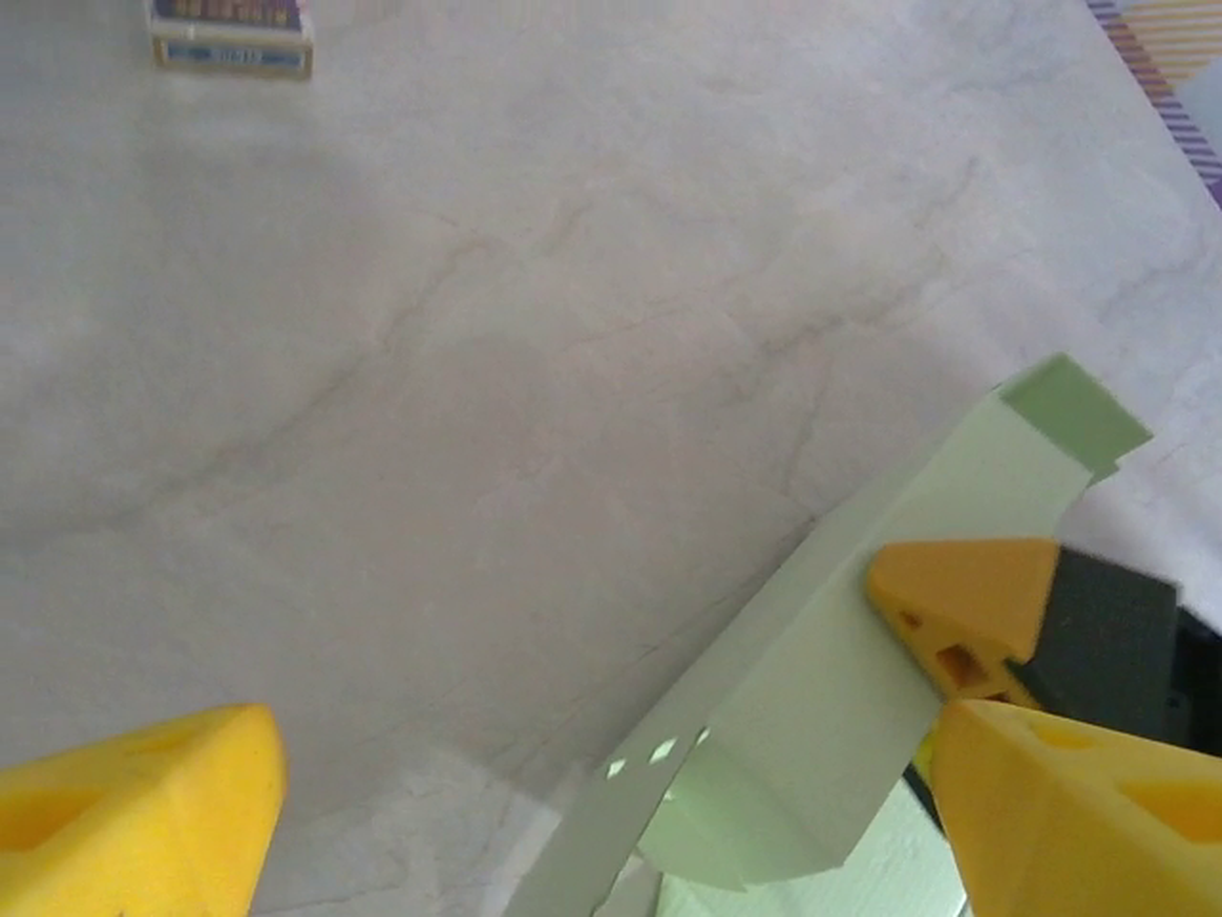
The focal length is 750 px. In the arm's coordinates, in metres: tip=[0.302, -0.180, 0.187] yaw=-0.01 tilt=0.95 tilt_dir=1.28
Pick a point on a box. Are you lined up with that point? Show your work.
Box: at (205, 37)
Where the gripper would land, going straight down: (412, 787)
Offset right in the picture ≈ -0.112 m
Offset up in the picture ≈ 0.265 m
Picture right, in the arm's axes = (cos(yaw), sin(yaw)) = (cos(-0.01), sin(-0.01)) = (1.000, -0.010)
Picture up, in the arm's axes = (-sin(yaw), cos(yaw)) = (0.010, 1.000)
Move = offset right * picture right + offset up * picture up = -0.112 * (1.000, -0.010) + 0.265 * (0.010, 1.000) = (-0.109, 0.266) m
Target = tip + move = (0.302, -0.180) + (-0.109, 0.266) = (0.193, 0.086) m
Distance to move = sqrt((-0.109)^2 + 0.266^2) = 0.287 m
Lined up (within 0.02 m)? 0.287 >= 0.02, so no
